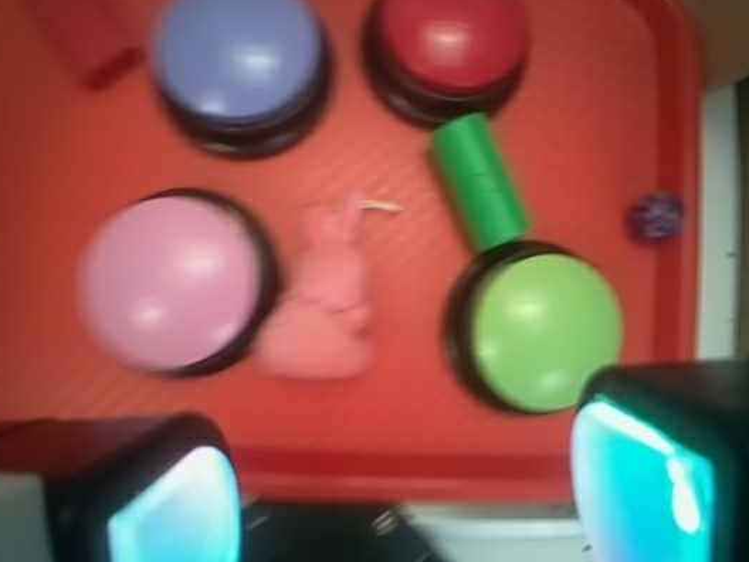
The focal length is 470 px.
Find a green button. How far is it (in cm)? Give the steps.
Position in the image: (549, 320)
Opposite edges: (491, 387), (598, 272)
Span in pixels = sqrt((598 - 491)**2 + (387 - 272)**2) = 157 px
Physical span ~ 7.3 cm
Distance = focal length * physical span / span in pixels = 470 * 7.3 / 157 = 21.9 cm
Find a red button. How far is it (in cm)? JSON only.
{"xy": [451, 19], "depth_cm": 20.4}
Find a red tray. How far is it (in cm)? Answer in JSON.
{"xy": [596, 131], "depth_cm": 25.3}
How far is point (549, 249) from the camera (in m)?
0.219
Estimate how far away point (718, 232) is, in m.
0.265
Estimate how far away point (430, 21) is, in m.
0.204
